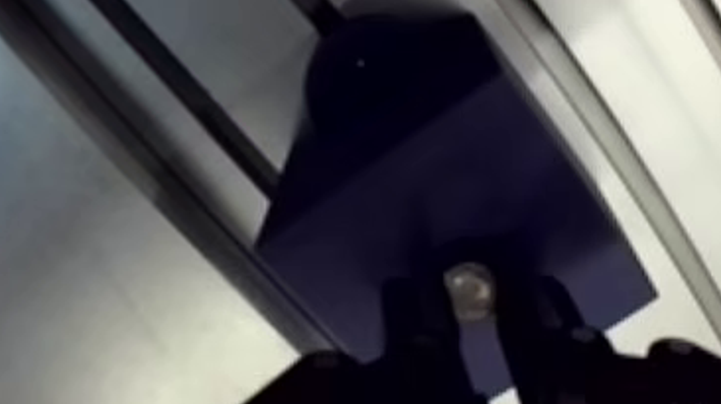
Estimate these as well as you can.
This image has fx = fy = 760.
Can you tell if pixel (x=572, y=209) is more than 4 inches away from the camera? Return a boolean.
True

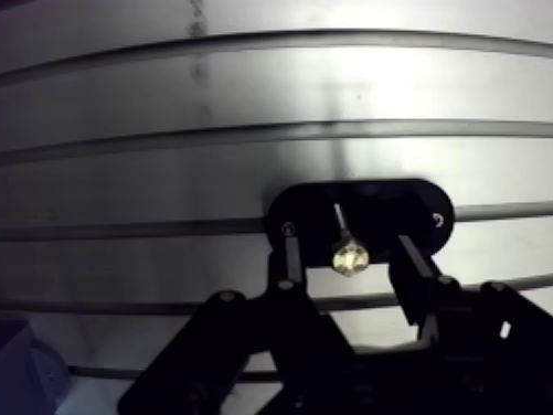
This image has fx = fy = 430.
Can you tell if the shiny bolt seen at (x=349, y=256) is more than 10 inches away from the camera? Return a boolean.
False

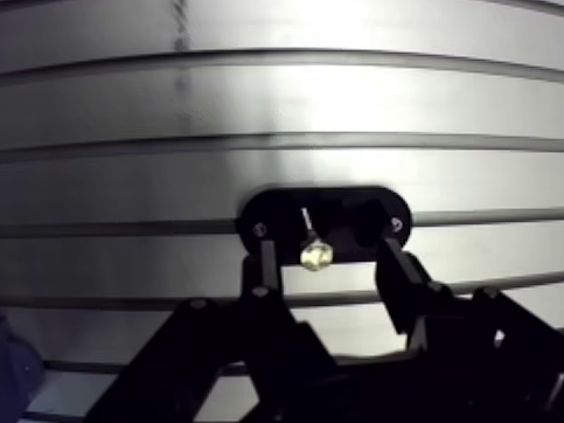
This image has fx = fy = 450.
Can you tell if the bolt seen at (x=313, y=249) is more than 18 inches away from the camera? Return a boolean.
False

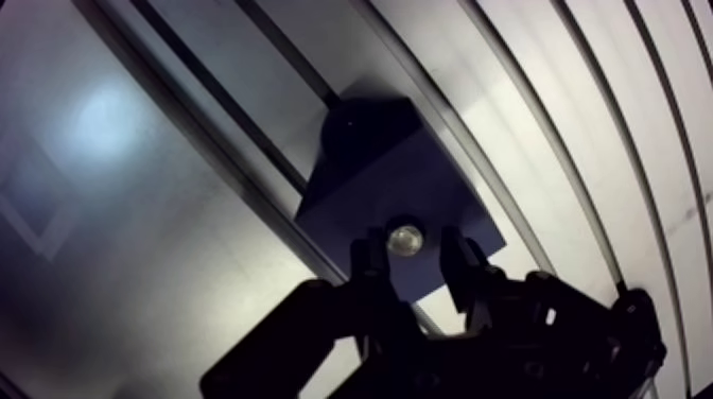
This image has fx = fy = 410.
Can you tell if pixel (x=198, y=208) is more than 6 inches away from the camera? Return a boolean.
True

